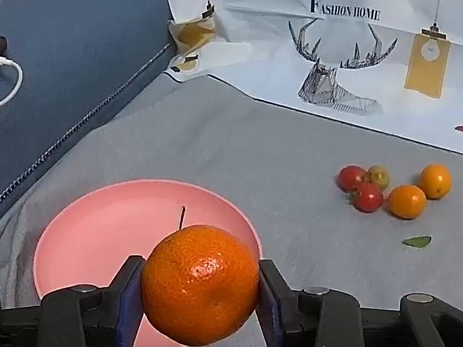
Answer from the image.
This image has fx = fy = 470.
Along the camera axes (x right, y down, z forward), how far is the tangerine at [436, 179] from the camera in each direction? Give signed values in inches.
(10.2, 0.8, 18.6)

